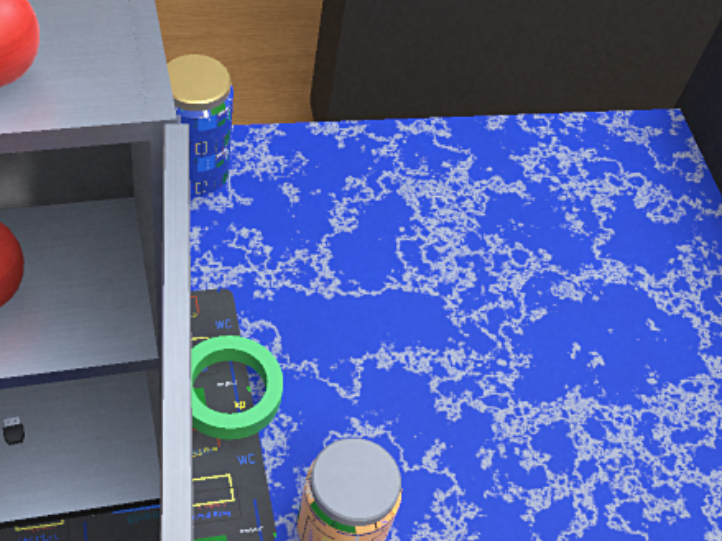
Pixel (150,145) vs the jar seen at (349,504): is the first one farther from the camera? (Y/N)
N
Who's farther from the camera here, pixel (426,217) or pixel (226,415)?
pixel (426,217)
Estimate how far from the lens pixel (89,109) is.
22.4 inches
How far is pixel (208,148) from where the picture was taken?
45.1 inches
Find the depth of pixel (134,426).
39.5 inches
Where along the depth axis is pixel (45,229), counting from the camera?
32.4 inches
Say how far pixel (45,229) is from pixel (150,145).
10.9 inches
